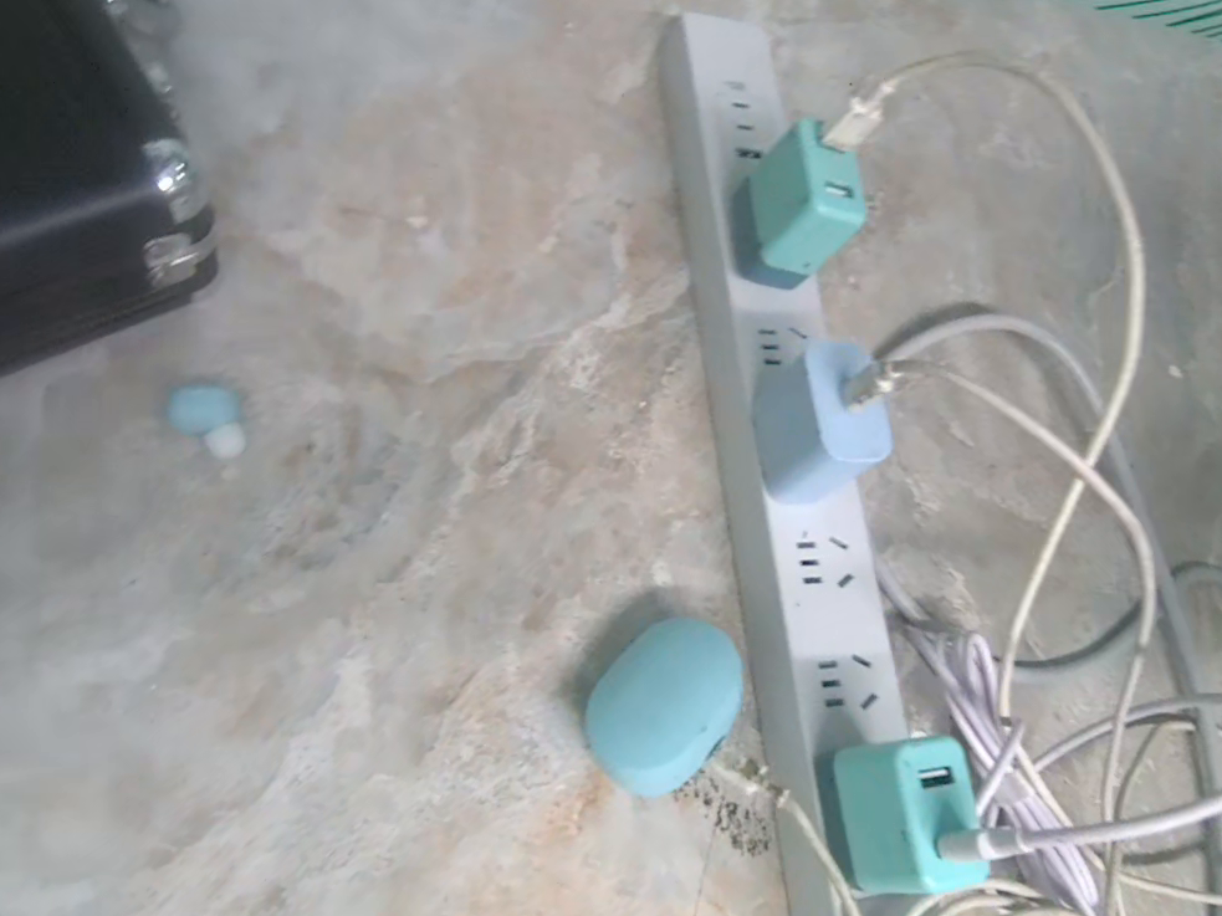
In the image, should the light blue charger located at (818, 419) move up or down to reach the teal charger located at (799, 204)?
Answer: Up.
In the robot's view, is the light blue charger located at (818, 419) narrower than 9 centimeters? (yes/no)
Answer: Yes.
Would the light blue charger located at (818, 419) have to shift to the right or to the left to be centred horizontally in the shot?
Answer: Left.
